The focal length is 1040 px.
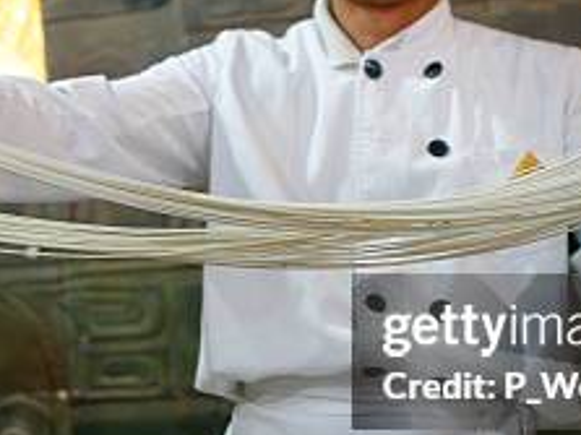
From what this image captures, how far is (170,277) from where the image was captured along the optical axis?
1.95 meters

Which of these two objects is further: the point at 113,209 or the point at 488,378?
the point at 113,209

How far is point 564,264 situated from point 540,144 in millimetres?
135

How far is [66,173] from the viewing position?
90cm

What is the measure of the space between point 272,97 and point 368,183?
0.16 metres

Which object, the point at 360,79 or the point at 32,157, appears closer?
the point at 32,157

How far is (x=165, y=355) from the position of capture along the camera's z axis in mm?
1949

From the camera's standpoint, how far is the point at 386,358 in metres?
1.13

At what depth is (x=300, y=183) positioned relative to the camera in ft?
3.82

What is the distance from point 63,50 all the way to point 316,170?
0.87 meters

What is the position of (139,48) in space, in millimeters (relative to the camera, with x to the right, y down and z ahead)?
(-276, -309, 1883)

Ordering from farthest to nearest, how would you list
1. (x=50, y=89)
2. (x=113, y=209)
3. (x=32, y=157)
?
(x=113, y=209)
(x=50, y=89)
(x=32, y=157)

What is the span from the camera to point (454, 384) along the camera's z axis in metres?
1.15

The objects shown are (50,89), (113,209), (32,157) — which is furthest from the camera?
(113,209)

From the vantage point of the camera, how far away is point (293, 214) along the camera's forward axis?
93 cm

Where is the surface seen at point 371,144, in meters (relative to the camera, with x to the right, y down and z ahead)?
(0.09, -0.08, 1.15)

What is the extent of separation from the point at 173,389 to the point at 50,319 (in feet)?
0.88

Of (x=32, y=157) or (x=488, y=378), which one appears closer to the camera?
(x=32, y=157)

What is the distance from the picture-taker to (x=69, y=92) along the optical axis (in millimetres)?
1092

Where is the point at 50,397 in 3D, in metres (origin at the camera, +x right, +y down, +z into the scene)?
(-0.46, 0.34, 1.94)

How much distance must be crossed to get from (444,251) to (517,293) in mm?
212

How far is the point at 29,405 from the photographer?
1935 mm
